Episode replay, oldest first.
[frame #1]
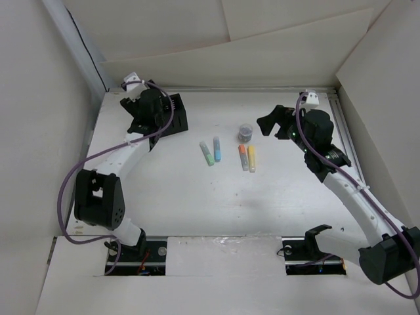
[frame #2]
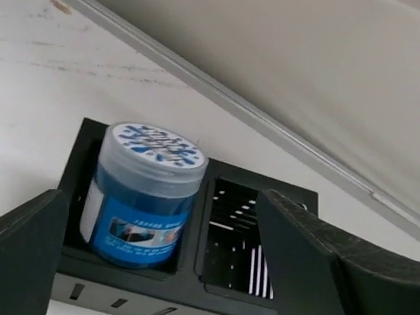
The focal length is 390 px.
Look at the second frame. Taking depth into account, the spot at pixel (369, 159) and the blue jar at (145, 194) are 38.5 cm apart.
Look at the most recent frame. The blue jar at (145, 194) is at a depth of 21.4 cm.
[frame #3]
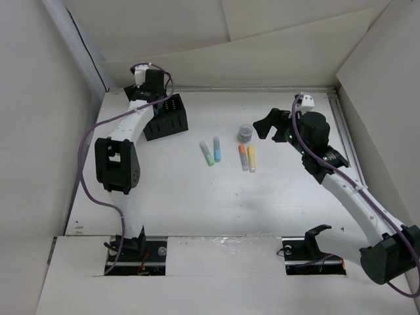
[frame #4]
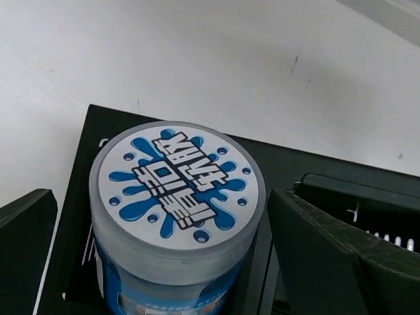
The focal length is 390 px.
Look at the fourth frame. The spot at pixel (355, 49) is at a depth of 33.0 cm.
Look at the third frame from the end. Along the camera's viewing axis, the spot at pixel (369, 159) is 51.6 cm out.
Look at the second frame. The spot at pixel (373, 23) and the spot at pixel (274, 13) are 10.1 cm apart.
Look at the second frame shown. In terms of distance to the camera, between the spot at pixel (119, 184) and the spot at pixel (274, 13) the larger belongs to the spot at pixel (274, 13).
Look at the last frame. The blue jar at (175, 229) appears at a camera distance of 12.9 cm.
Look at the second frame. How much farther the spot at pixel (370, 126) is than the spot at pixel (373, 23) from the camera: 9.3 cm.
